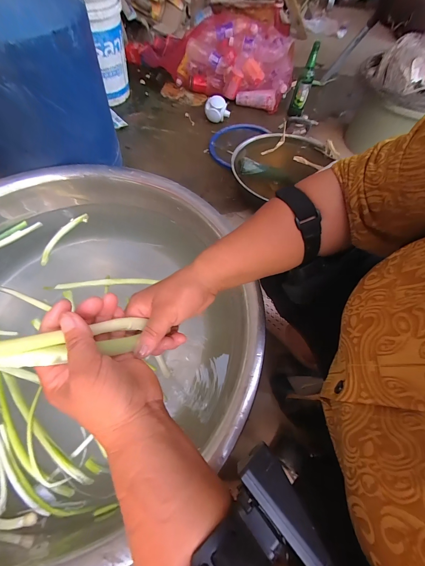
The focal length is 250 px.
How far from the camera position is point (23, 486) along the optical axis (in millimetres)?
389

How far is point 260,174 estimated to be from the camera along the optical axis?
80.0 cm

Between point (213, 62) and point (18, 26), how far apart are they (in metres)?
0.915

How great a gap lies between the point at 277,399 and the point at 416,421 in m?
0.480

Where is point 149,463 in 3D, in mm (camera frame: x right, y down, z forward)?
(-43, 121, 166)

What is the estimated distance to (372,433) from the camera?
0.173 m

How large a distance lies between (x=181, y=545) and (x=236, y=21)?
5.456 feet

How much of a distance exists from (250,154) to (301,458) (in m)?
0.865

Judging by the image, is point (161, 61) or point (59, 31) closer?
point (59, 31)

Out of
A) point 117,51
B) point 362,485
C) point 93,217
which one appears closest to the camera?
point 362,485

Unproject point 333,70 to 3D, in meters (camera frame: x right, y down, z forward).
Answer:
(0.640, -1.130, 1.307)

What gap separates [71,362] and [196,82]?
141.5cm

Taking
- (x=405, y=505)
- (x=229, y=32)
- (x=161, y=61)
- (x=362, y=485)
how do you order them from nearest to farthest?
1. (x=405, y=505)
2. (x=362, y=485)
3. (x=229, y=32)
4. (x=161, y=61)

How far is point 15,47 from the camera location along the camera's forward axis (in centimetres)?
41.8

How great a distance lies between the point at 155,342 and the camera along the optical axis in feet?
0.787

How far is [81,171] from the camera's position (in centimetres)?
60.0

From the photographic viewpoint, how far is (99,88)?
0.594 meters

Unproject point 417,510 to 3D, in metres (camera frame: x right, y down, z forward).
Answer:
(0.106, 0.119, 0.133)

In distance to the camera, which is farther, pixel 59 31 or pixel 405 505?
pixel 59 31

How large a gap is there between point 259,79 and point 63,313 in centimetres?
137.1

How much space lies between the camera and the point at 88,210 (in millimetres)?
657

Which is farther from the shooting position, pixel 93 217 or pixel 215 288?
pixel 93 217

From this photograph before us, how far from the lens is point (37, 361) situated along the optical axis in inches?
7.32
